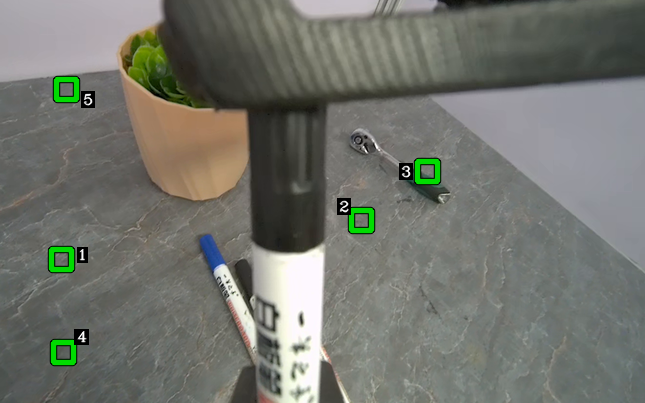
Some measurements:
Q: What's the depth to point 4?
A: 21.7cm
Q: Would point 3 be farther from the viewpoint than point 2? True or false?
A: true
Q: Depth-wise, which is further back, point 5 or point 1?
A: point 5
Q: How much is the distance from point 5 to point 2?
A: 39.3cm
